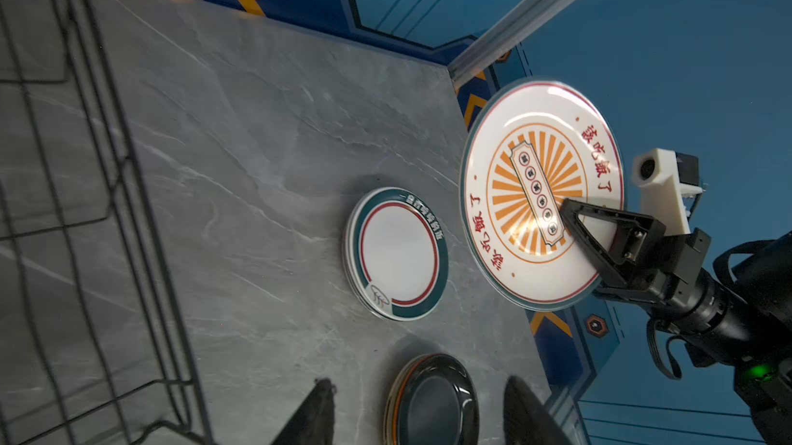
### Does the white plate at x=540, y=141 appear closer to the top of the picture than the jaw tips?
yes

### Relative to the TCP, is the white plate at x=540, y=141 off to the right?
yes

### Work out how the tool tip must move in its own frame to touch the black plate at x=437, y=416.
right by 3cm, then down by 34cm, then forward by 21cm

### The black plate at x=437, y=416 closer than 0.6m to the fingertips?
yes

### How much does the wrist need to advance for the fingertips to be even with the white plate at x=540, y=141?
21cm

